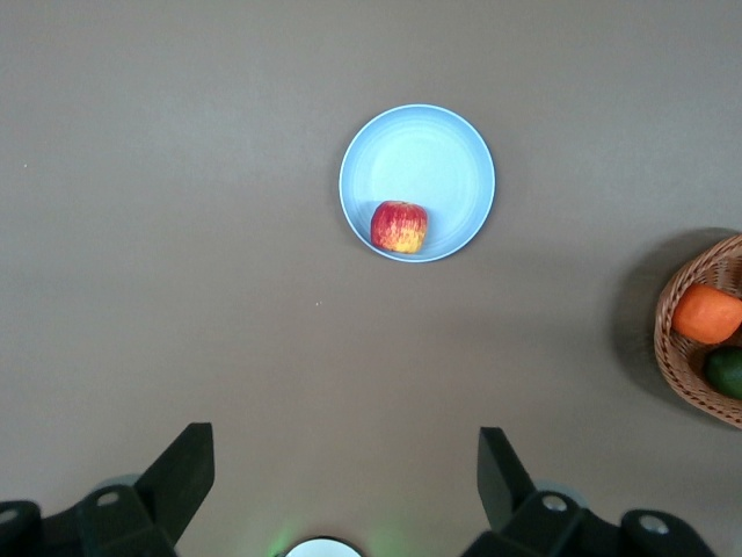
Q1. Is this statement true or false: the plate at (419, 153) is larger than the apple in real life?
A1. true

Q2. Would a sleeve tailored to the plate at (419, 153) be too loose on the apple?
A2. yes

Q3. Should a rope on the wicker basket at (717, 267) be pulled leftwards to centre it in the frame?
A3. yes

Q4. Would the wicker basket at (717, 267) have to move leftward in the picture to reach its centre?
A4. yes

